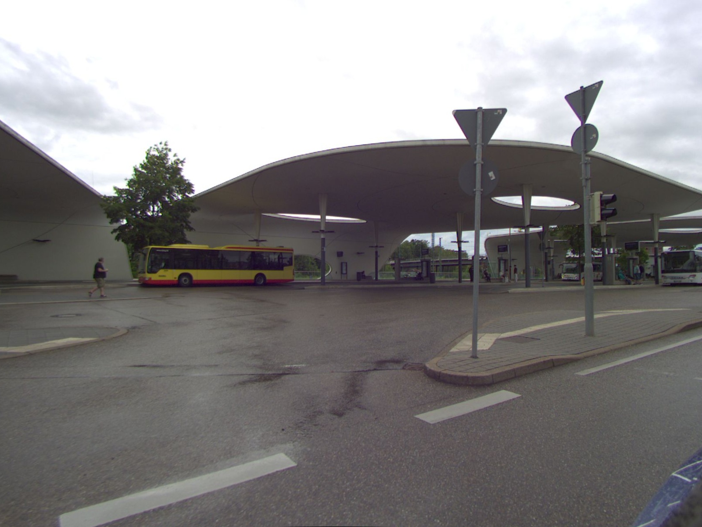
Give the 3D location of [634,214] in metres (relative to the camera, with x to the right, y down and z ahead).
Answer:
(29.32, -4.82, 46.07)

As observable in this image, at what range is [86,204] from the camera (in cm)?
3764

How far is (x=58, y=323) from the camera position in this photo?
10.7 meters

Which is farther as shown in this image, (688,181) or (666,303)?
(688,181)

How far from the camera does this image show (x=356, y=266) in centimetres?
6028

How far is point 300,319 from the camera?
38.7ft

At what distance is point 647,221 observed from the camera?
182ft

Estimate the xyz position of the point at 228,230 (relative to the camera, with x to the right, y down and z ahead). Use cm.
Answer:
(-1385, -358, 4865)

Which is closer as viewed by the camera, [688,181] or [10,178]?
[10,178]

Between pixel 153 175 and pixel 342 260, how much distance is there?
101ft

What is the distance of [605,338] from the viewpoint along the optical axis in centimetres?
852

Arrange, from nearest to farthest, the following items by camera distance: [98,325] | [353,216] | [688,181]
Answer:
[98,325], [688,181], [353,216]

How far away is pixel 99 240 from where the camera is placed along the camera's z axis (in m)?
40.9

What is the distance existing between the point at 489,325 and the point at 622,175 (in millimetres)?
25109

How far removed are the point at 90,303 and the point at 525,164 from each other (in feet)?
75.1

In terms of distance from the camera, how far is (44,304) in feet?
52.2

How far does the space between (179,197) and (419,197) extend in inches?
767

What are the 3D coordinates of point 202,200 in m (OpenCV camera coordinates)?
(-12.89, -5.28, 37.34)

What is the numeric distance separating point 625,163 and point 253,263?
2656cm

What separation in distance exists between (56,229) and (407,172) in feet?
108

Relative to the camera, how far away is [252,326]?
1042 centimetres

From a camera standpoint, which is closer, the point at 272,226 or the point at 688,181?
the point at 688,181

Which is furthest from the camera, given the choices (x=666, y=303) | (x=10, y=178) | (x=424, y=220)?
(x=424, y=220)
